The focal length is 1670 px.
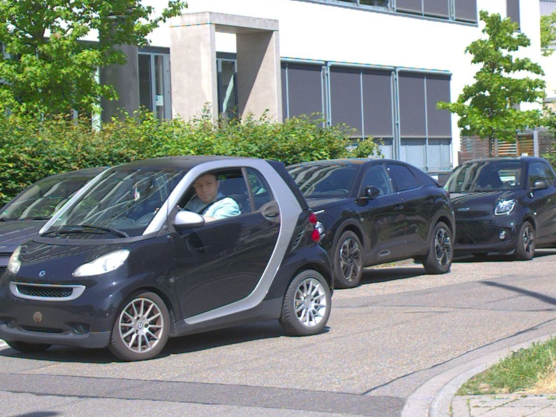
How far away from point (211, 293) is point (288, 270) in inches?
35.3

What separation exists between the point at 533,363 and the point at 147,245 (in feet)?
10.8

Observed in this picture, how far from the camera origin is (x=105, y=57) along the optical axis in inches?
930

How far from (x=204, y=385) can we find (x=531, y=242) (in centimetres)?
1422

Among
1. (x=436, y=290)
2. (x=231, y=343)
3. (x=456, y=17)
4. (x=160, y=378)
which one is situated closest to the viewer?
(x=160, y=378)

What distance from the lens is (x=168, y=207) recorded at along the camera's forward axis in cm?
1297

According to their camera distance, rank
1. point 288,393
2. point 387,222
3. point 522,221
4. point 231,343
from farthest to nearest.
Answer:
point 522,221, point 387,222, point 231,343, point 288,393

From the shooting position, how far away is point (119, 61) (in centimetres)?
2616

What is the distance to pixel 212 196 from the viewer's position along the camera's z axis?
514 inches

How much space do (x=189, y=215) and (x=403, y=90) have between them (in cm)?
3211

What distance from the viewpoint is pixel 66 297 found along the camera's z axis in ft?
42.9

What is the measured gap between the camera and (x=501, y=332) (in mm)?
13281

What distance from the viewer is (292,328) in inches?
540

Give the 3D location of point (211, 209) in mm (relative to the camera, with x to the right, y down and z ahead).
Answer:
(-522, 8, 12996)

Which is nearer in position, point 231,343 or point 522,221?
point 231,343

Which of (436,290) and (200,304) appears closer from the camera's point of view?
(200,304)

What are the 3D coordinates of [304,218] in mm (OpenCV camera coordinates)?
(224, 83, 13978)

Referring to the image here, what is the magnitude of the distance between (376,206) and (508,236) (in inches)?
198

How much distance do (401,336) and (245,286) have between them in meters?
1.40

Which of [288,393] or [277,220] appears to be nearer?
[288,393]

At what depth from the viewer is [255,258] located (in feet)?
44.1

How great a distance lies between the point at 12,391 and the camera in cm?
1045

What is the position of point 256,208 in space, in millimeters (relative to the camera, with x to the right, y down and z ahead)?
(-175, 2, 13570)
